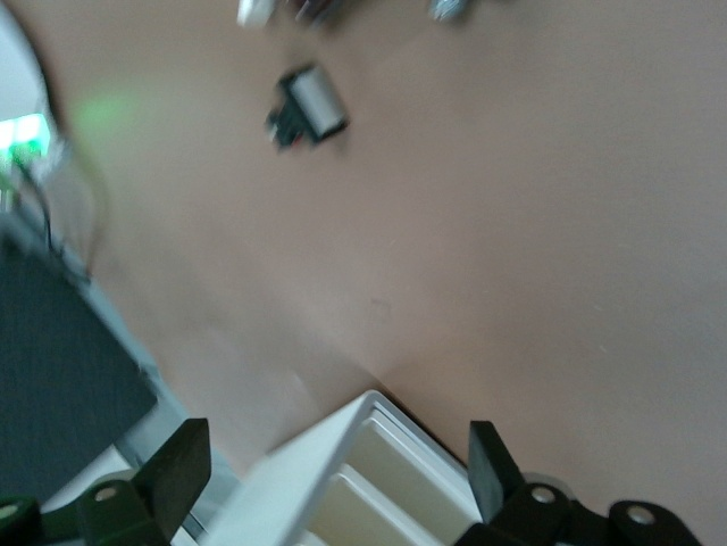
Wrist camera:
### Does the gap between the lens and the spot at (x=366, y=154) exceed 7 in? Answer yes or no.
Yes.

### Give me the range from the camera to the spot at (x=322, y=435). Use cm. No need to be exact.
That's 48 cm.

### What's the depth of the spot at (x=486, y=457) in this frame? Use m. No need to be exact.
Somewhere near 0.13 m.

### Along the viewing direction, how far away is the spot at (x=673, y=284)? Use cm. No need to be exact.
Looks like 28 cm.

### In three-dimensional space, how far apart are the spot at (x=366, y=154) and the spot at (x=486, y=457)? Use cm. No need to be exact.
The distance is about 25 cm.

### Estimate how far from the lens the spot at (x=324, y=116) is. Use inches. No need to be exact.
It's roughly 12 in from the lens.

